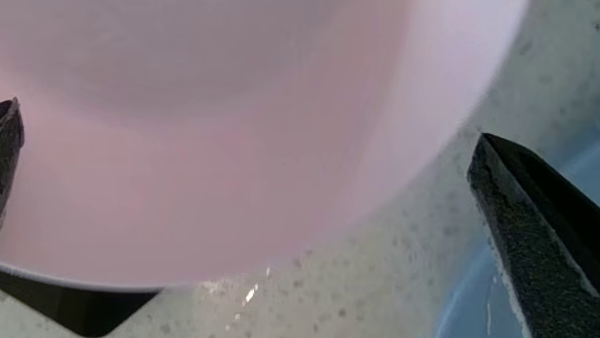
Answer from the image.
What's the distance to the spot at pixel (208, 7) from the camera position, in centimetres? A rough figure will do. It's 14 cm away.
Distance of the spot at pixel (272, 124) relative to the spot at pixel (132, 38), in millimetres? That's roughly 38 mm.
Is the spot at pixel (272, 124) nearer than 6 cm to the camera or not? No
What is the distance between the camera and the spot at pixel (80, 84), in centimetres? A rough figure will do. Looks like 14 cm.
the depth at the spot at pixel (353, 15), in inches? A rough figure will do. It's roughly 5 in from the lens.
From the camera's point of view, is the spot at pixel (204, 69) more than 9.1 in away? No
